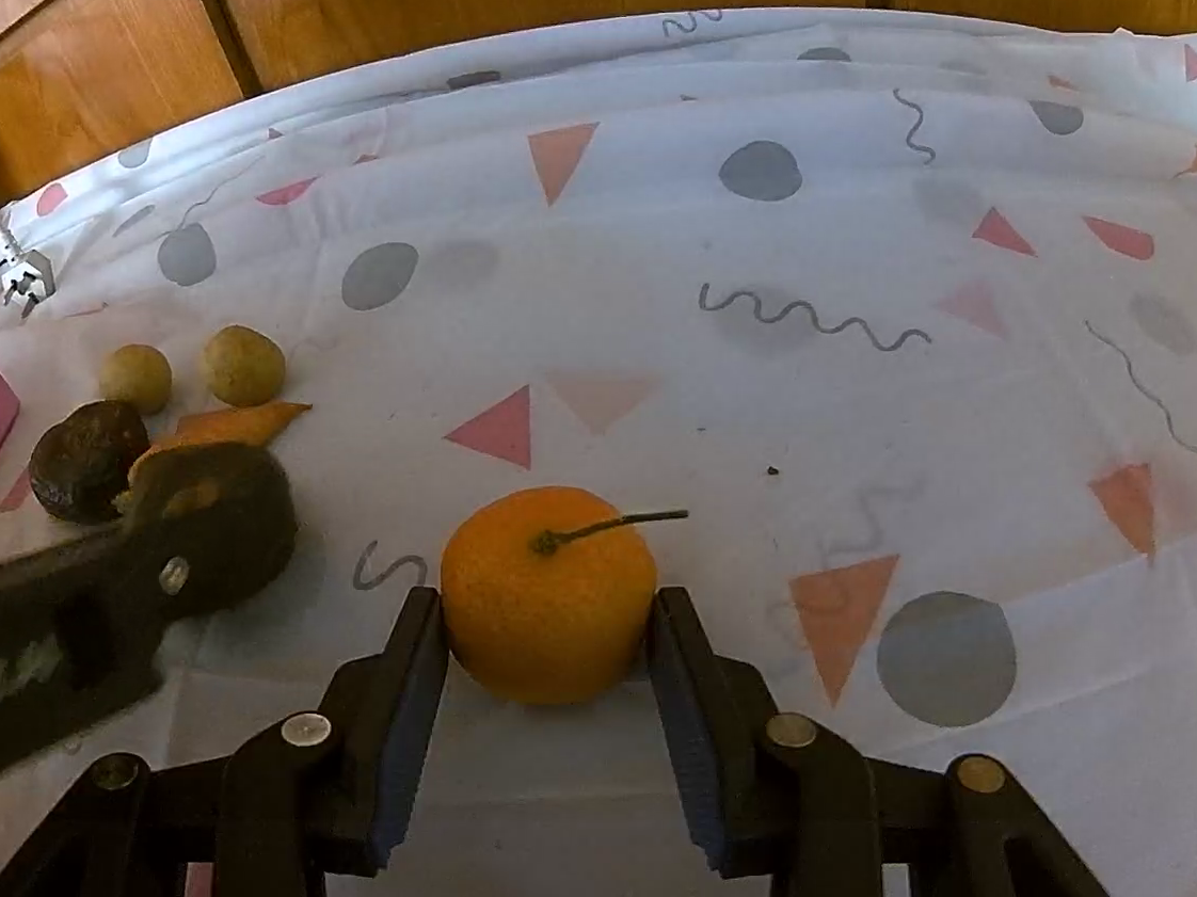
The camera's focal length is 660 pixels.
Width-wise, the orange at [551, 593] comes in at 1.5 inches.
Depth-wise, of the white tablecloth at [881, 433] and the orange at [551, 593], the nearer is the orange.
